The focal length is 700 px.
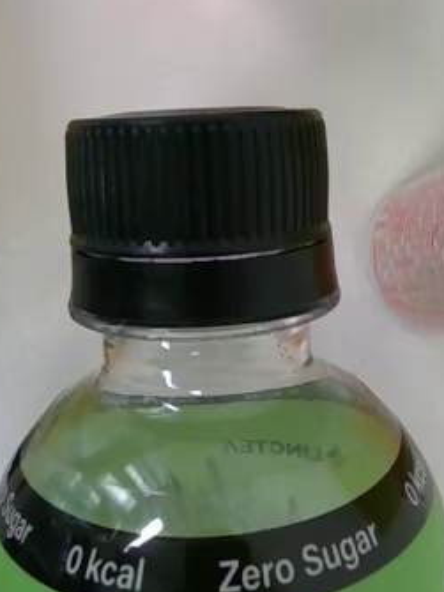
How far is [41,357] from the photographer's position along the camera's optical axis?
21.2 centimetres

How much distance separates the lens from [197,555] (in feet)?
0.26

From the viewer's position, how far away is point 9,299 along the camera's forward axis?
0.21 m

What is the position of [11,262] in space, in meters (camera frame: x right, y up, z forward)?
(-0.064, 0.010, 0.211)

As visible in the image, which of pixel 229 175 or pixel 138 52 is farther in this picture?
pixel 138 52

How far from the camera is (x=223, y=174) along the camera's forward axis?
84 millimetres

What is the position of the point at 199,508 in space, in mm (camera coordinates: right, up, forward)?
(-3, -25, 81)

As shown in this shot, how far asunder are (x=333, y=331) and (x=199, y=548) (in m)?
0.15

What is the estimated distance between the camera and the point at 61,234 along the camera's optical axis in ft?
0.70

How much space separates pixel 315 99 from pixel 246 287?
15.7 cm

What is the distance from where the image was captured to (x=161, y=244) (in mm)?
85

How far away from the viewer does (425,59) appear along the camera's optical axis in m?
0.23

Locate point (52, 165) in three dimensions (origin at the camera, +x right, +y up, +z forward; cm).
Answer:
(-5.2, 4.0, 21.4)

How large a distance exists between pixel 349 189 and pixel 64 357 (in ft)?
0.35

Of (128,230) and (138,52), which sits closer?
(128,230)

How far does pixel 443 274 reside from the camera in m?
0.18

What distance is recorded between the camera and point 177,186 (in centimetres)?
8.4

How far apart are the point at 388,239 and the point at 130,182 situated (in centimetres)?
13.6

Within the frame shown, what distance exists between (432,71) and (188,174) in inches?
7.07

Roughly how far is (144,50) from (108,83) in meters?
0.01
